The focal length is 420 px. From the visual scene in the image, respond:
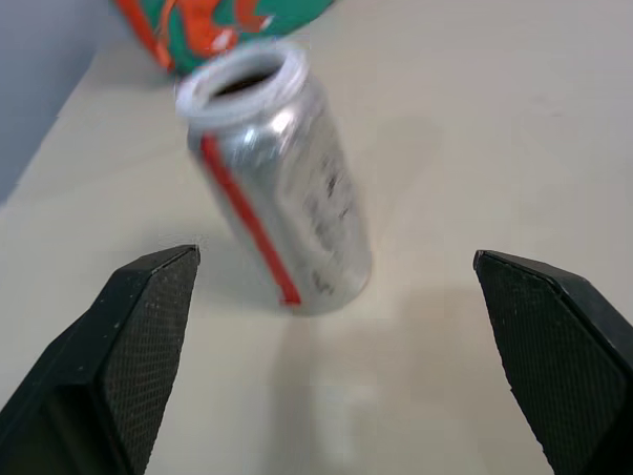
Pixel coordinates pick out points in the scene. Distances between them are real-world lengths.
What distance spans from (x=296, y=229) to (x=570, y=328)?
0.100m

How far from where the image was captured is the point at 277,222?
0.486 feet

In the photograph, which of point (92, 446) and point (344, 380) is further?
point (344, 380)

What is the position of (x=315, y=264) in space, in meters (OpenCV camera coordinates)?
(0.000, 0.011, 0.165)

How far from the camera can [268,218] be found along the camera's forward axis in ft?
0.481

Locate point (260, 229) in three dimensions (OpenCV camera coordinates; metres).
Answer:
(-0.020, -0.003, 0.151)

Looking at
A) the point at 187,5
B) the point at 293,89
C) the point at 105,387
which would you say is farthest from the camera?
the point at 187,5

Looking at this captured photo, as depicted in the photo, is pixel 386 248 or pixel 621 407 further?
pixel 386 248

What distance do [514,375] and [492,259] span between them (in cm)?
2.7

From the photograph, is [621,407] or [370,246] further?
[370,246]

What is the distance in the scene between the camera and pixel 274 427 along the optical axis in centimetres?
16.3

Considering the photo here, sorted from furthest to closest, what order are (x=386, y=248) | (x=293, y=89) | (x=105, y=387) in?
(x=386, y=248) → (x=293, y=89) → (x=105, y=387)

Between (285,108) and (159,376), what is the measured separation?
9.0 centimetres

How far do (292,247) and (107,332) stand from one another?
98 mm

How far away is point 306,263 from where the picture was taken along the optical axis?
0.536 feet

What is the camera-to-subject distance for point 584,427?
0.213 ft

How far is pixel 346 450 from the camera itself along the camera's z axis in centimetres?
15.0

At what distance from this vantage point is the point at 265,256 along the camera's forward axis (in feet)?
0.528

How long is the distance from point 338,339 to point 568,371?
0.397 feet

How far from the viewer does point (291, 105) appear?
13.3 cm

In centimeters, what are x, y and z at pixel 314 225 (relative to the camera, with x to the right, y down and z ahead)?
(-0.1, -0.5, 15.5)

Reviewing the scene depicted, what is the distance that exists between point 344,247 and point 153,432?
0.360 ft

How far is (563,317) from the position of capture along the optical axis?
0.069 metres
